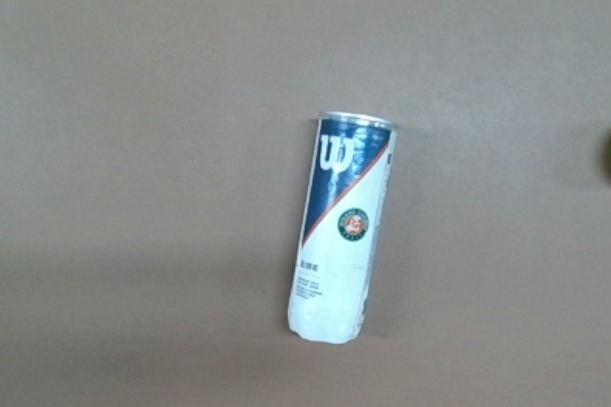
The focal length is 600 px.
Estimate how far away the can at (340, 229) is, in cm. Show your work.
Real size ≈ 20.8 cm
Edge pixels: (322, 340), (359, 114)
Size in pixels = √((359 - 322)² + (340 - 114)²) = 229 px
Distance from the camera = focal length × real size / size in pixels = 600 × 20.8 / 229 = 54.5 cm
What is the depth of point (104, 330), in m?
0.632
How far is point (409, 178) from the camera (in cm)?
59.9
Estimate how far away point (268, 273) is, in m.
0.619
